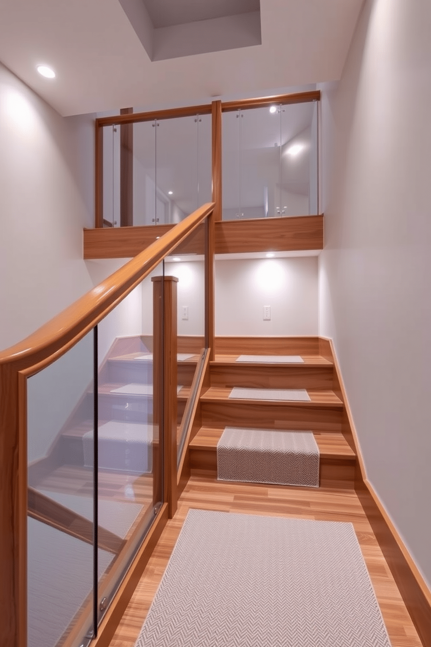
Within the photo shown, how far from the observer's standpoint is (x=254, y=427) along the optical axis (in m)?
2.02

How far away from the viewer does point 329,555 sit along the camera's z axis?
1232 millimetres

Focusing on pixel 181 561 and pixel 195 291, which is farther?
pixel 195 291

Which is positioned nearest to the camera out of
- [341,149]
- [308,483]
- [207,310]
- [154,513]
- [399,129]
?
[399,129]

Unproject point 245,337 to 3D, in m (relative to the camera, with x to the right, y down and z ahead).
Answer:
(0.29, 0.14, 3.40)

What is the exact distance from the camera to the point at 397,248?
3.77 feet

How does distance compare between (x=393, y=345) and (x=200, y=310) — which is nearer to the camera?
(x=393, y=345)

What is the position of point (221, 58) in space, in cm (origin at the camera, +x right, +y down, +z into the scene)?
(4, -167, 222)

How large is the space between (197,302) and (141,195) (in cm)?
169

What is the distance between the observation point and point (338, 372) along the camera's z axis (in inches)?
82.5

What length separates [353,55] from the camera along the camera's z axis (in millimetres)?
1885

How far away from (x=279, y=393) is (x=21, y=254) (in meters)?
1.94

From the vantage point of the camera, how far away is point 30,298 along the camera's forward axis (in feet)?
8.12

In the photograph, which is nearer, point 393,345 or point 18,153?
point 393,345

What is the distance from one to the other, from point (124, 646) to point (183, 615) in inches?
6.7

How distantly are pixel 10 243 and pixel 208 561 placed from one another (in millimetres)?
2161

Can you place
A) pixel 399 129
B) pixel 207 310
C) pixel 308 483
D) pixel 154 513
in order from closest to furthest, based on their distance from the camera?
pixel 399 129 → pixel 154 513 → pixel 308 483 → pixel 207 310

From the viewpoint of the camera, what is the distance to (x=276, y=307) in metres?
3.46

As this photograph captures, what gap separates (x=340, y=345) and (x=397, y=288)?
985 mm

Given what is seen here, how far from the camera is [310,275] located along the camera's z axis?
341 centimetres

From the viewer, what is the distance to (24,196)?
2.43 m

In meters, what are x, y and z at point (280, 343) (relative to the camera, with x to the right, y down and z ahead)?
(0.60, 0.19, 3.29)

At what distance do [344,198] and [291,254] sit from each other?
1.28m
